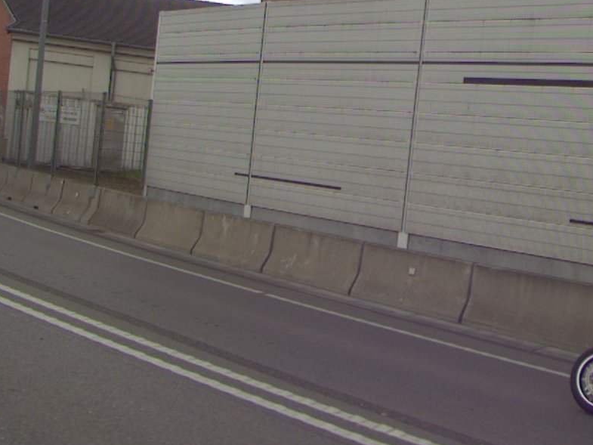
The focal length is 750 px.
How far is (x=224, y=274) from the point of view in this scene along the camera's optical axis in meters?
12.3

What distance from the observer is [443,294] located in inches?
414

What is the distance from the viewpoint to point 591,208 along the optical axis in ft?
34.2

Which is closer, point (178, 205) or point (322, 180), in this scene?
point (322, 180)

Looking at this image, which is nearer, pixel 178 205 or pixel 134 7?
pixel 178 205

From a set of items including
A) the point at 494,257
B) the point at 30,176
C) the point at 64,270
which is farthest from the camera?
the point at 30,176

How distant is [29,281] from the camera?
944cm

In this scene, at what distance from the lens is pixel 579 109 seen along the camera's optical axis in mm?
10543

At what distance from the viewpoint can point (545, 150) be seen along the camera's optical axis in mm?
10912

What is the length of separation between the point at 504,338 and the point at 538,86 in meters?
3.90

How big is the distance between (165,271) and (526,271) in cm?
543

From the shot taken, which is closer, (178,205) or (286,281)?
(286,281)

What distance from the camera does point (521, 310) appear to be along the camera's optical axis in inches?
382

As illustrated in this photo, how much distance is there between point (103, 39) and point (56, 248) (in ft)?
65.7

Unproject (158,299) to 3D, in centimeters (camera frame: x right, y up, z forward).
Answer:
(-162, -88, 931)

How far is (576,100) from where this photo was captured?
10.6 m

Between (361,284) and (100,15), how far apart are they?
1046 inches

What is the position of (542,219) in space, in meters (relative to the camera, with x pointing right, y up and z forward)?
(3.74, 0.03, 10.96)

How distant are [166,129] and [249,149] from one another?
3142 mm

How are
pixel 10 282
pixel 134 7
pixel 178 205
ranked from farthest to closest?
pixel 134 7, pixel 178 205, pixel 10 282

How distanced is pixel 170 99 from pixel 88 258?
6473 millimetres

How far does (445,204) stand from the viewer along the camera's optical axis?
1217 centimetres

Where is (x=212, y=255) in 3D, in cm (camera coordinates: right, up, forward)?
(-148, -57, 1400)
